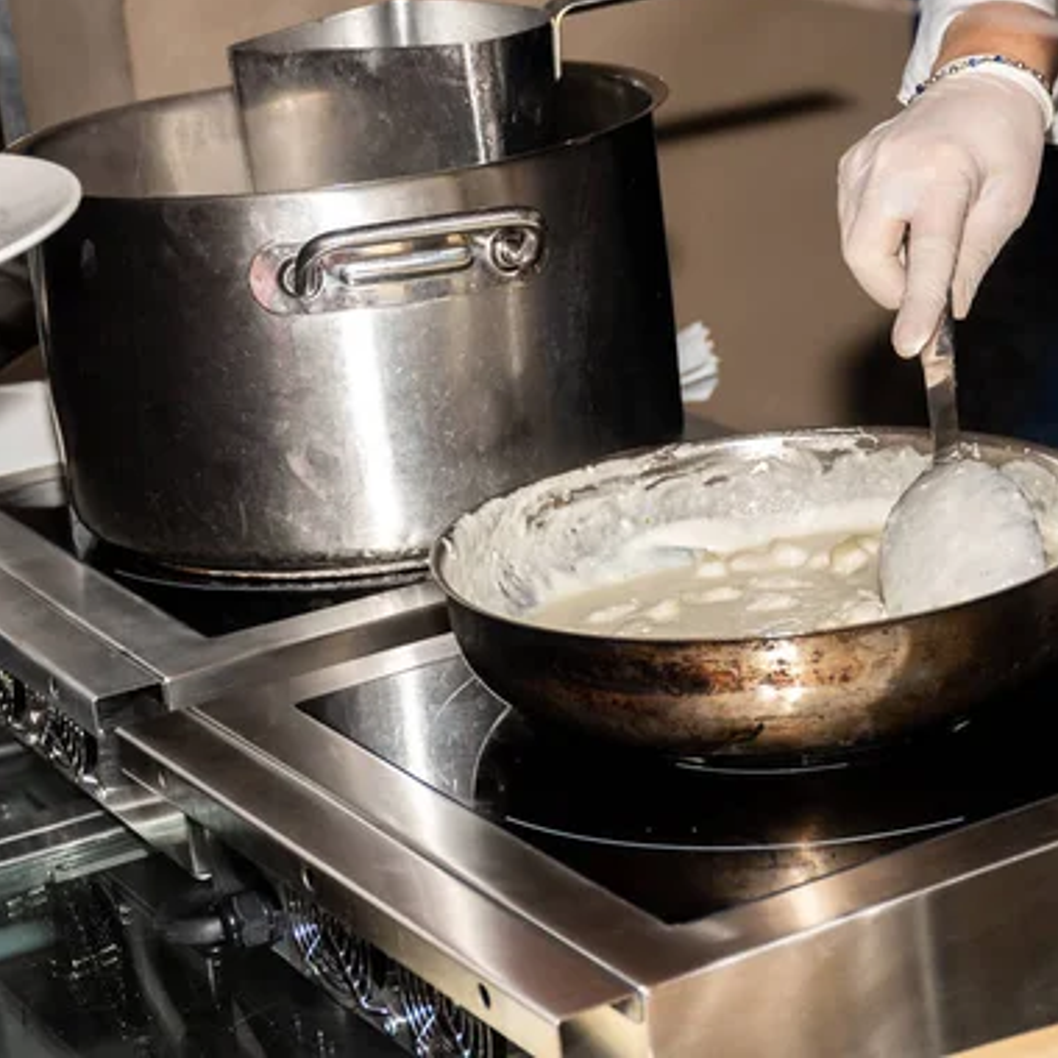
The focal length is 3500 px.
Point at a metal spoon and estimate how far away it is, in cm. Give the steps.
Position in the image: (956, 513)
Endpoints: (948, 313), (956, 602)
Span in pixels = √((956 − 948)² + (602 − 313)²) = 289 px
True span ≈ 12.7 cm
Distance from the camera = focal length × true span / span in pixels = 3500 × 12.7 / 289 = 153.8 cm
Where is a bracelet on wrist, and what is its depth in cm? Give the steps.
Position in the image: (998, 70)
Endpoints: (936, 70), (1048, 87)
Span in pixels = √((1048 − 936)² + (87 − 70)²) = 113 px
True span ≈ 6.0 cm
Distance from the camera = focal length × true span / span in pixels = 3500 × 6.0 / 113 = 185.8 cm
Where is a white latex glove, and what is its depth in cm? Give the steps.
Position in the image: (939, 199)
Endpoints: (895, 349), (1000, 79)
Span in pixels = √((1000 − 895)² + (349 − 79)²) = 290 px
True span ≈ 14.6 cm
Distance from the camera = focal length × true span / span in pixels = 3500 × 14.6 / 290 = 176.2 cm
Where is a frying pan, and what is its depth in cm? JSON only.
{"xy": [806, 664], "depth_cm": 141.8}
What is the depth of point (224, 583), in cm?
181.2
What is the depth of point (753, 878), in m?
1.420
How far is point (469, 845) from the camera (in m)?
1.453
